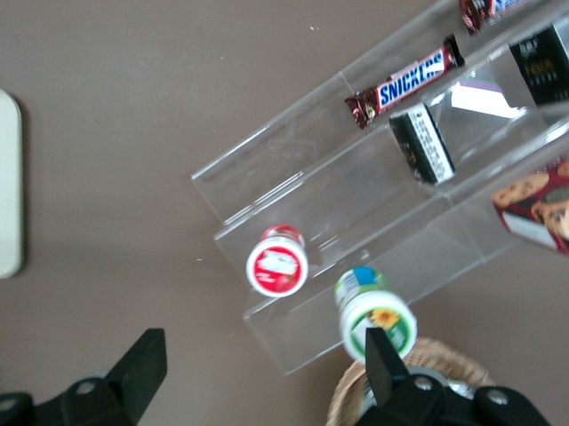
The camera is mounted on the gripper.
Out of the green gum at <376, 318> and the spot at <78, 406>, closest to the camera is the spot at <78, 406>.
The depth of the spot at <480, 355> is 0.502 meters.
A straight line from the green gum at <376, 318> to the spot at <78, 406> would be 0.203 meters long.
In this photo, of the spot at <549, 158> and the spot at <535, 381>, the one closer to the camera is the spot at <549, 158>.
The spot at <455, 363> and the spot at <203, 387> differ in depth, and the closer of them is the spot at <455, 363>.
